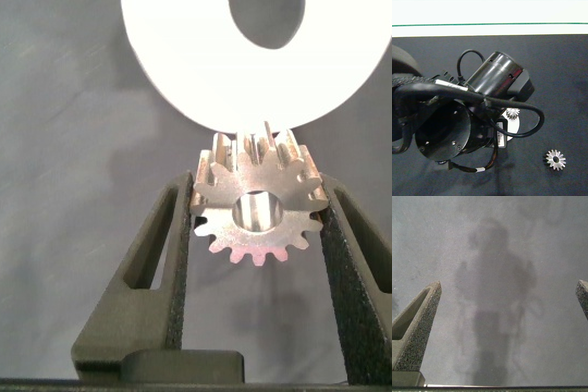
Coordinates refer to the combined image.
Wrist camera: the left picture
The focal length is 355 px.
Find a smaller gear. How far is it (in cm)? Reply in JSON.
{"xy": [258, 207], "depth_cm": 11.7}
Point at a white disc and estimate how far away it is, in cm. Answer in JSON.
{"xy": [201, 65], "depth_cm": 18.9}
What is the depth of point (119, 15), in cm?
18.1
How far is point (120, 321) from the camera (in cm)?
7.0
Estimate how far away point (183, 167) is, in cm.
21.7
